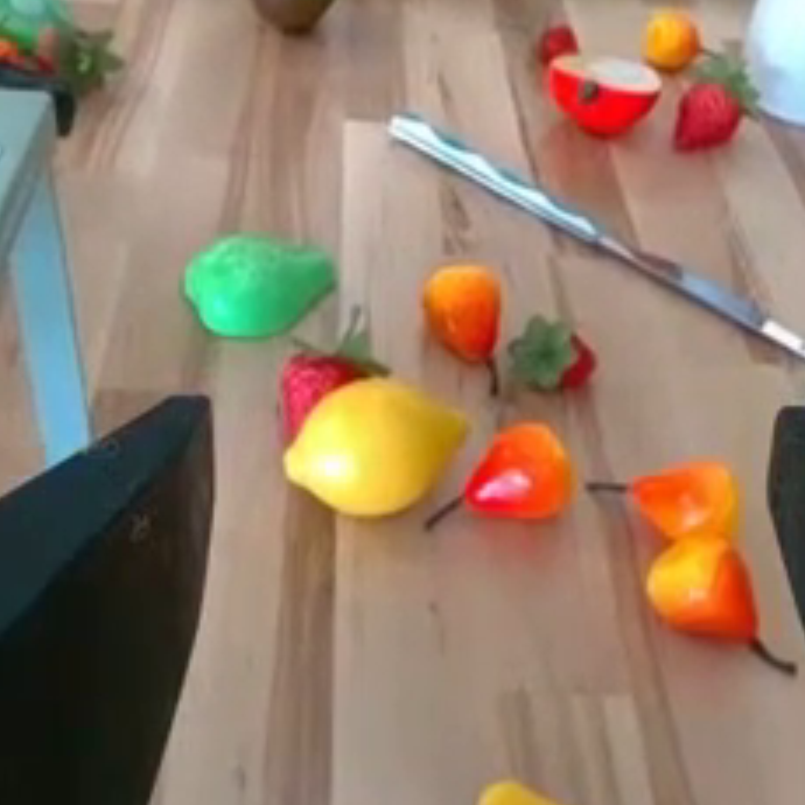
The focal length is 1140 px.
The yellow lemon at (376, 442) width?
Approx. 0.043 m
What distance separates the yellow lemon at (376, 442) from the camera?
Approx. 0.356 m
Need depth of the silver knife from the camera.
Approx. 0.551 m
